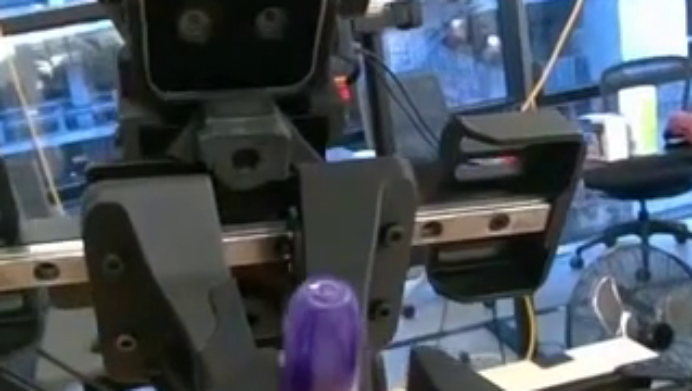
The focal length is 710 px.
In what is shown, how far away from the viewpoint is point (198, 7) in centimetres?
16.9

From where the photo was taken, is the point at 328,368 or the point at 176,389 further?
the point at 176,389

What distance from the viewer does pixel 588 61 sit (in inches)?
164.10

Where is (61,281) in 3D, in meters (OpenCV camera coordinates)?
(-0.073, 0.022, 0.173)

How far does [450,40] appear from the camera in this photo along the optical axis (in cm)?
394.6

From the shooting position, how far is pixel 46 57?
11.839 feet

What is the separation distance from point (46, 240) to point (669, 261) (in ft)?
11.297

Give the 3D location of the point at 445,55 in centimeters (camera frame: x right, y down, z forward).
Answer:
(53.0, -75.1, 395.1)

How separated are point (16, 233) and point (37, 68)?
3.816 m

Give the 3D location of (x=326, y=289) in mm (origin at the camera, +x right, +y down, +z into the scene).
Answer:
(-3, 14, 100)

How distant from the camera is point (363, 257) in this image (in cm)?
16.4

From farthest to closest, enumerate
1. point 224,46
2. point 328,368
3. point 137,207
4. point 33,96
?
point 33,96
point 224,46
point 137,207
point 328,368

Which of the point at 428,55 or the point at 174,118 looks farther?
the point at 428,55

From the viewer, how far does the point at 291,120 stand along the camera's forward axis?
198mm

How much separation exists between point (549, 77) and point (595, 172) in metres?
1.778

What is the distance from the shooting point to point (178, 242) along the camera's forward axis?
0.156 meters

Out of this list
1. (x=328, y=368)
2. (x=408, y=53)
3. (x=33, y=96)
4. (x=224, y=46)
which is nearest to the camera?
(x=328, y=368)

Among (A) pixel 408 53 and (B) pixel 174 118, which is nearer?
(B) pixel 174 118

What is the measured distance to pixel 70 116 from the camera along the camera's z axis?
143.89 inches

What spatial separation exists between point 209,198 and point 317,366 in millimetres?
75

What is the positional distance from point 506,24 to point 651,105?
1.583 metres

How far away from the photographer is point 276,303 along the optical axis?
0.194 metres

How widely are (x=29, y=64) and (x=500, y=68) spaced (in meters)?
2.514
